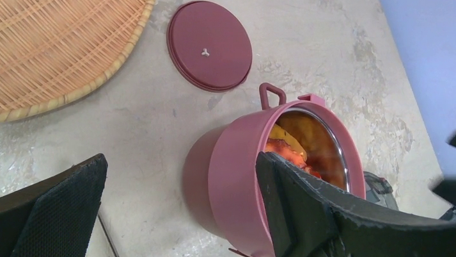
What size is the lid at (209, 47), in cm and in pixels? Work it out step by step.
Actual span: about 14.1 cm
Endpoints: (187, 3), (230, 88)
Span in the image = sqrt((230 - 187)^2 + (88 - 3)^2) = 95 px
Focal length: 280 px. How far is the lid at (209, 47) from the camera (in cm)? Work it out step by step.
Depth = focal length * actual span / span in the image = 280 * 14.1 / 95 = 41.6 cm
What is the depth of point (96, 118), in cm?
32.3
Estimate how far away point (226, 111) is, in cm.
40.9
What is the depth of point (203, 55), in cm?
39.8
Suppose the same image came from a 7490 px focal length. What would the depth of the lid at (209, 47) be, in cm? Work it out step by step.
Depth = focal length * actual span / span in the image = 7490 * 14.1 / 95 = 1111.7 cm
